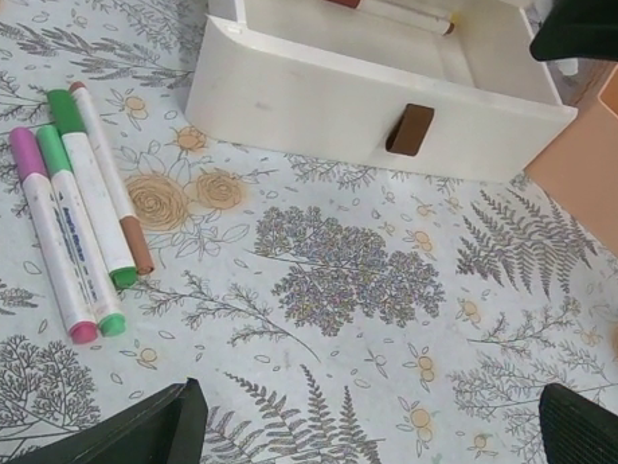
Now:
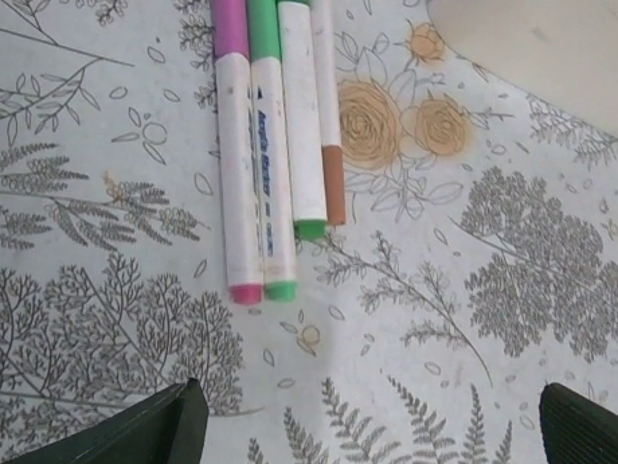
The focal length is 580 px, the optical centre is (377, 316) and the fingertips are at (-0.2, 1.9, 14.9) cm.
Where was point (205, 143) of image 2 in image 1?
[28, 240]
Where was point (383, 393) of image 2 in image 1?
[224, 386]
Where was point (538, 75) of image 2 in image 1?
[283, 137]
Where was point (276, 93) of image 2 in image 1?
[72, 192]
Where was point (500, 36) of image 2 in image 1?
[238, 117]
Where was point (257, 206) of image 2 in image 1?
[76, 270]
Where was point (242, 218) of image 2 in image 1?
[64, 279]
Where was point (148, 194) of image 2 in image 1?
out of view
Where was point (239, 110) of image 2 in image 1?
[45, 209]
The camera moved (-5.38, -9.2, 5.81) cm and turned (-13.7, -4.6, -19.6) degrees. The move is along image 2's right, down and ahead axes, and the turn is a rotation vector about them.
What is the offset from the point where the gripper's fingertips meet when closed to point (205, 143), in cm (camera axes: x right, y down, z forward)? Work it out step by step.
Match in image 1: (28, 240)
Lens distortion: small
Corrected for the turn = (28, 240) rotated by (13.7, 4.6, 19.6) degrees = (132, -13)
Disparity in y = -13 - 143 = -156 px
Pixels from centre = -13 - 316 = -329 px
Depth = (focal length * move down - pixels from centre * move ahead) / disparity = (580 * (-9.2) - (-329) * 5.81) / (-156) = (-5336 - (-1911.49)) / (-156) = -3424.51 / (-156) = 22.0 cm
Right of the camera = (x - centre x) * depth / focal length = (205 - 377) * 22.0 / 580 = -6.5 cm
Down from the camera = (y - centre y) * depth / focal length = (143 - 316) * 22.0 / 580 = -6.6 cm
Offset = (right, down, depth) - fingertips = (-6.5, -6.6, 22.0) - (-0.2, 1.9, 14.9) = (-6.3, -8.5, 7.1) cm
If I closed now, would that point be between the fingertips? no
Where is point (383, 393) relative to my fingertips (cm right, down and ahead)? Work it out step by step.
Match in image 1: (224, 386)
Lens distortion: small
Corrected for the turn = (224, 386) rotated by (13.7, 4.6, 19.6) degrees = (280, 202)
Disparity in y = 202 - 393 = -191 px
Pixels from centre = 202 - 316 = -114 px
Depth = (focal length * move down - pixels from centre * move ahead) / disparity = (580 * (-9.2) - (-114) * 5.81) / (-191) = (-5336 - (-662.34)) / (-191) = -4673.66 / (-191) = 24.5 cm
Right of the camera = (x - centre x) * depth / focal length = (383 - 377) * 24.5 / 580 = 0.3 cm
Down from the camera = (y - centre y) * depth / focal length = (393 - 316) * 24.5 / 580 = 3.3 cm
Offset = (right, down, depth) - fingertips = (0.3, 3.3, 24.5) - (-0.2, 1.9, 14.9) = (0.5, 1.4, 9.6) cm
If I closed now, would that point be between the fingertips? no
